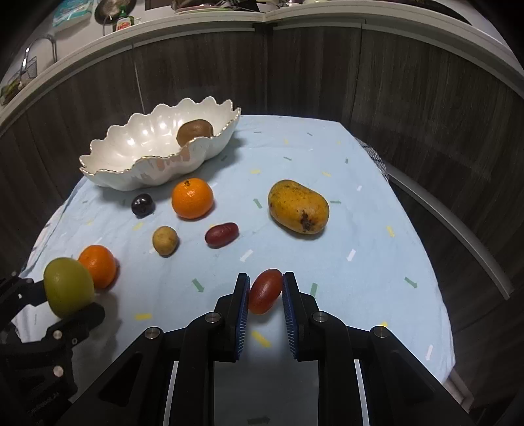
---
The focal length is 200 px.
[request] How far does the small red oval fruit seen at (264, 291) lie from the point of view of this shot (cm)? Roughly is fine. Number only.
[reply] 11
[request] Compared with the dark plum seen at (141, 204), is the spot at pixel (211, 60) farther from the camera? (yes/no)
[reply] Yes.
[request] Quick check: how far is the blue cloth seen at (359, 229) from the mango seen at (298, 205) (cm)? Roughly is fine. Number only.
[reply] 8
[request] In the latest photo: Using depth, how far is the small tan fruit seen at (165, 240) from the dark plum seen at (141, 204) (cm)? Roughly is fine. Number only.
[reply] 8
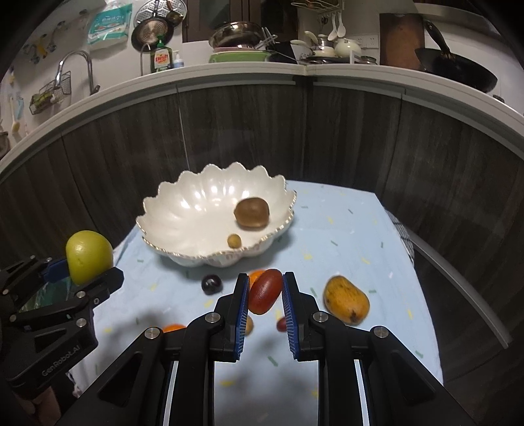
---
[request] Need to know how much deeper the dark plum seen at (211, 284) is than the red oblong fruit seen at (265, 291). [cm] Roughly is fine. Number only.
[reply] 15
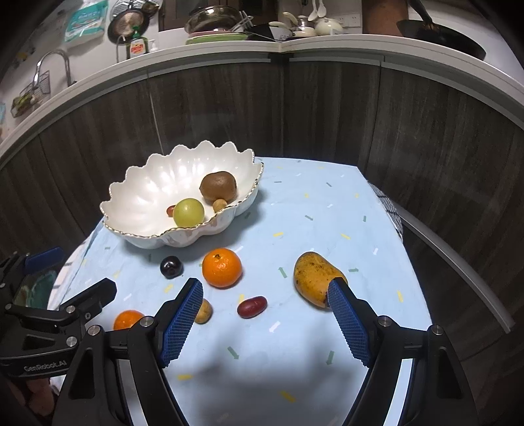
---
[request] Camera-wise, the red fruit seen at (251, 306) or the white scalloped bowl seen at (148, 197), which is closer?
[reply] red fruit
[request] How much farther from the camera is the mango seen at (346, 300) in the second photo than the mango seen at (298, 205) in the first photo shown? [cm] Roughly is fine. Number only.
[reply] 4
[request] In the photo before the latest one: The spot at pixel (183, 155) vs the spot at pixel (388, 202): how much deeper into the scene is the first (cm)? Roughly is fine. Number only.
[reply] 10
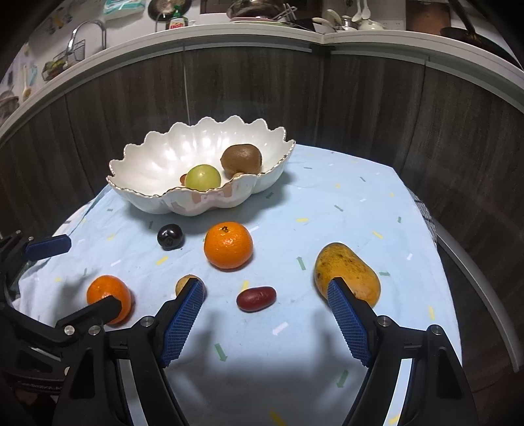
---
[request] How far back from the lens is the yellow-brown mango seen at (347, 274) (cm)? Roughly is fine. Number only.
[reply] 14
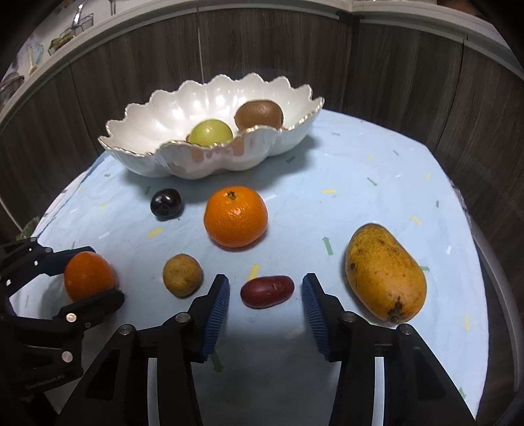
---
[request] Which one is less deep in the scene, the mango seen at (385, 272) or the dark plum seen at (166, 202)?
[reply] mango
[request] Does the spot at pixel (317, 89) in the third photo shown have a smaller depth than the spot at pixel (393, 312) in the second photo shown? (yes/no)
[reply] No.
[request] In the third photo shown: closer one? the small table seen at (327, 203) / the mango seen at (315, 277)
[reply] mango
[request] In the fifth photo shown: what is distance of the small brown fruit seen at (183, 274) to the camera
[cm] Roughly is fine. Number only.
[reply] 11
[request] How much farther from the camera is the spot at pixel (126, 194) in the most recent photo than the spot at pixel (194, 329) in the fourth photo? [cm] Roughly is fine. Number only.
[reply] 5
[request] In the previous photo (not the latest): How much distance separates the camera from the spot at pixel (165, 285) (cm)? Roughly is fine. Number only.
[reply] 17
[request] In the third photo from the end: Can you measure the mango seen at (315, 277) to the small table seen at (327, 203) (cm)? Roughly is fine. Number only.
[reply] 18
